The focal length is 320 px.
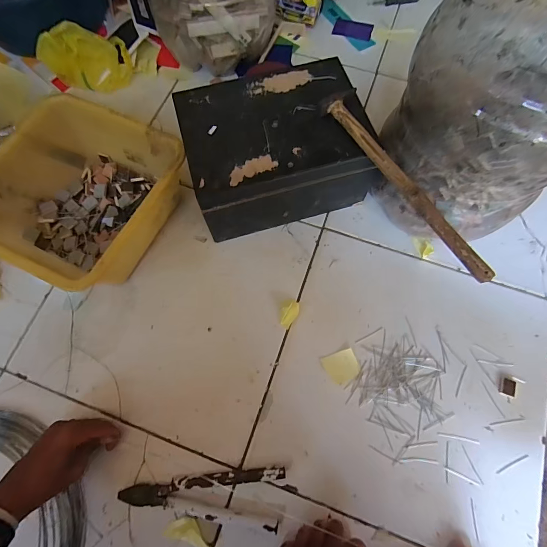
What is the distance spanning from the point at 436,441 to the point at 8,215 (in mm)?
738

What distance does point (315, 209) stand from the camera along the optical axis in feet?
1.80

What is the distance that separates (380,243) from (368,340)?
6.67 inches

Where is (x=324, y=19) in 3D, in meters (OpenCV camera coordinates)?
(0.116, -0.580, 0.731)

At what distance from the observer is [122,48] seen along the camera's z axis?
662 mm

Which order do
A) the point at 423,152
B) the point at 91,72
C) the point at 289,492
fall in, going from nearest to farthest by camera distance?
the point at 423,152 → the point at 289,492 → the point at 91,72

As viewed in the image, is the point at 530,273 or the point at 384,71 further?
the point at 384,71

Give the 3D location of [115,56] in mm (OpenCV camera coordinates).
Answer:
(-320, -439, 647)

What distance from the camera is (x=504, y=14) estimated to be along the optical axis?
0.873ft

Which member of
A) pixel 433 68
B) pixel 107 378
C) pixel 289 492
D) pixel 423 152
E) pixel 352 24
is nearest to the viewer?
pixel 433 68

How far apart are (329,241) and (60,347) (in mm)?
468

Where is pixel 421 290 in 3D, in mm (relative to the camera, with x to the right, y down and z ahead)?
(243, 28, 525)

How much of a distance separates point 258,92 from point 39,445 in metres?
0.57

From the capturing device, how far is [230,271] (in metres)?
0.54

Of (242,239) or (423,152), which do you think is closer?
(423,152)

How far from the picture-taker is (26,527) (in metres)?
0.42

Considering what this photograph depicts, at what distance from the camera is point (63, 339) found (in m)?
0.51

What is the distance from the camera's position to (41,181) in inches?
21.27

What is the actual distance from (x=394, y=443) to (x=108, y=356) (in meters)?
0.45

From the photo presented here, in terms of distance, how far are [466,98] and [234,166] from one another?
28.1 cm

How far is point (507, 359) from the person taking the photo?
0.49 m

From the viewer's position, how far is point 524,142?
12.10 inches
